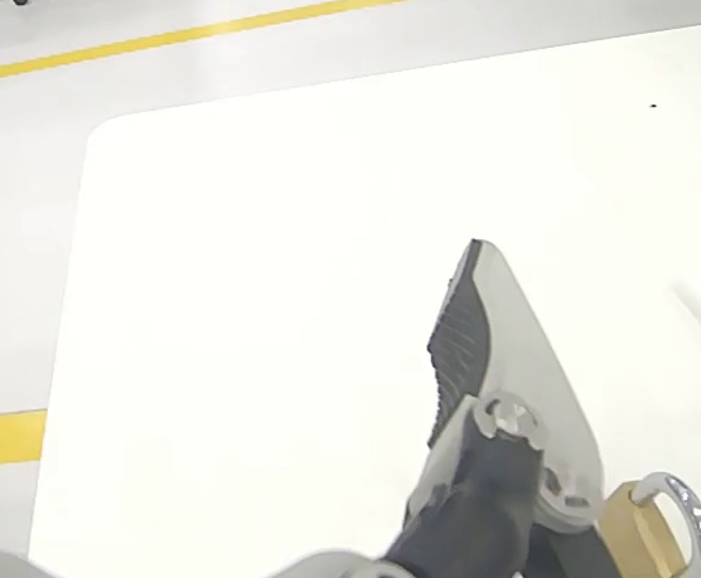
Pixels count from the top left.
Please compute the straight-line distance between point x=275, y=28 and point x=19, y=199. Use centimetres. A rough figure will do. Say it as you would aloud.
One hundred five centimetres
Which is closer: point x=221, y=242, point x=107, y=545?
Point x=107, y=545
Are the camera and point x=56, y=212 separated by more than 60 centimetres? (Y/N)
Y
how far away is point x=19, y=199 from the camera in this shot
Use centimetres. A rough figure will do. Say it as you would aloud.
One hundred forty-two centimetres
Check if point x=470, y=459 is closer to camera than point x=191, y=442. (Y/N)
Y
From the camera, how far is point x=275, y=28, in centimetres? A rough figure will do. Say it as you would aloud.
One hundred ninety-seven centimetres
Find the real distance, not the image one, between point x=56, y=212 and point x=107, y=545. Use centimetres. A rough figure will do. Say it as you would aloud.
One hundred thirty-two centimetres
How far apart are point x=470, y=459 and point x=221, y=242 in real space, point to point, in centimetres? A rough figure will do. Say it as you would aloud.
Thirty-two centimetres
